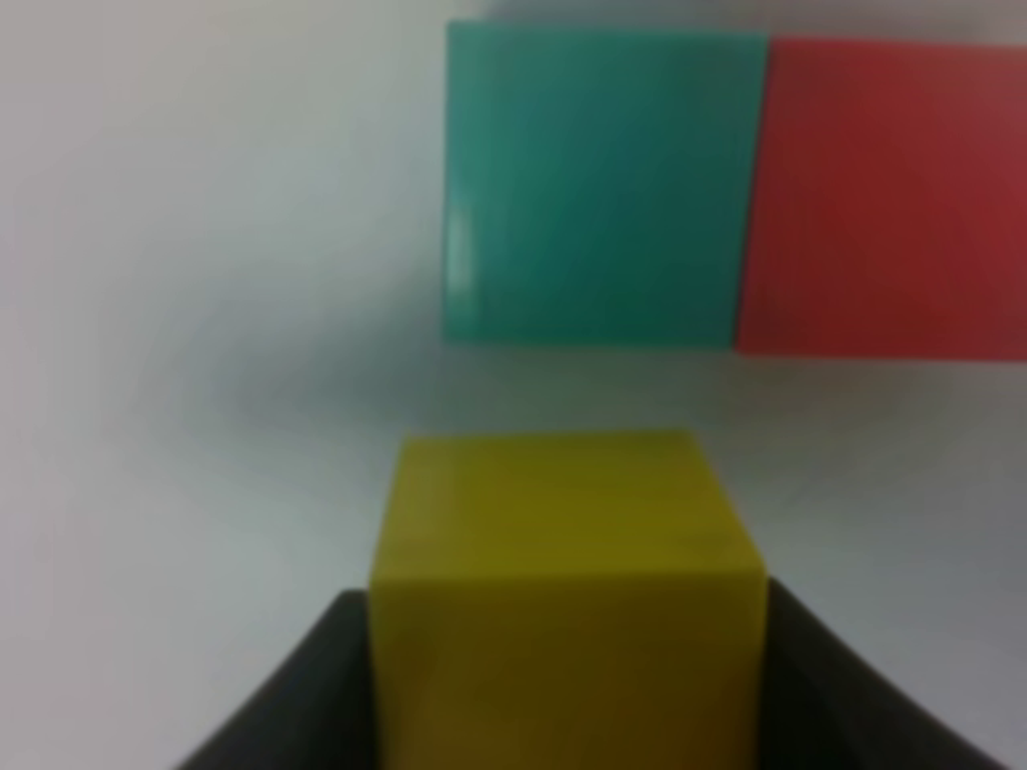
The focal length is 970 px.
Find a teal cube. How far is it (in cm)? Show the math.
Position in the image: (600, 145)
Edges: (447, 180), (750, 193)
Span in the image = √((750 - 447)² + (193 - 180)²) = 303 px
Physical span ≈ 4.1 cm
Distance from the camera = focal length × physical span / span in the image = 970 × 4.1 / 303 = 13.1 cm
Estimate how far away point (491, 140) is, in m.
0.131
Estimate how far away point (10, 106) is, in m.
0.166
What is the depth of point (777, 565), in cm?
18.4
